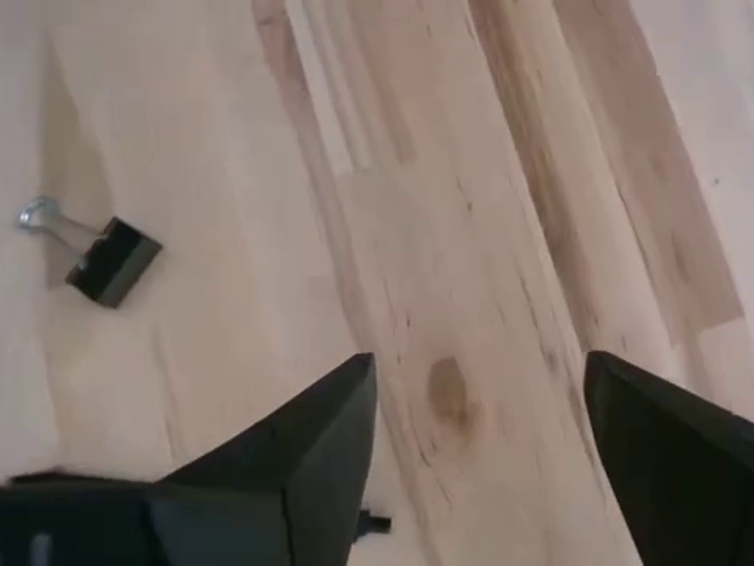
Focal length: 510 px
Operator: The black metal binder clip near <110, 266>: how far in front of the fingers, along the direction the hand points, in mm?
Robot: Projected onto the approach axis, the distance from the fingertips to the black metal binder clip near <110, 266> comes to 95mm.
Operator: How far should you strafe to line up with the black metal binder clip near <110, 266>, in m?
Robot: The sideways correction needed to align the end effector with the black metal binder clip near <110, 266> is 0.14m left.
